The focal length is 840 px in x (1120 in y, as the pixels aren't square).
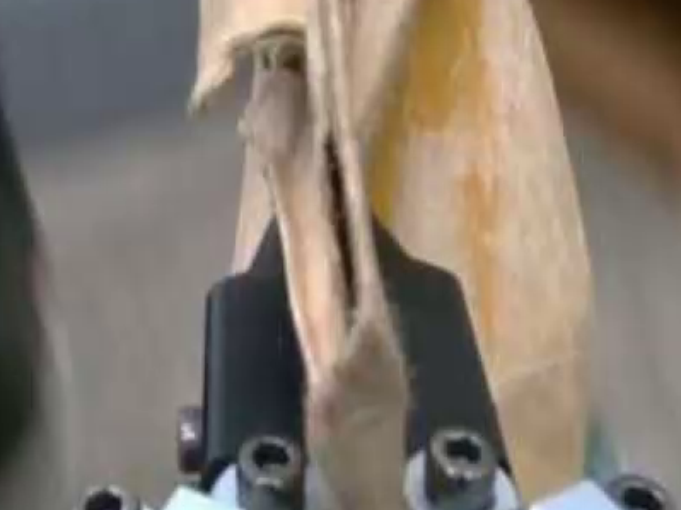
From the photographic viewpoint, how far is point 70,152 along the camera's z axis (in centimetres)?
86.3

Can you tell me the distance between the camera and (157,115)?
0.905m

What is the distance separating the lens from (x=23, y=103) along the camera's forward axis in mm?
812

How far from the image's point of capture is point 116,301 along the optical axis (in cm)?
83.1

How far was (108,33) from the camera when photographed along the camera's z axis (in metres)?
0.840

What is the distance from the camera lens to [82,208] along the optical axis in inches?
35.08

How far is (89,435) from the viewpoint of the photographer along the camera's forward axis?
2.365 feet

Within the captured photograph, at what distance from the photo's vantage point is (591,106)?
1.023 meters
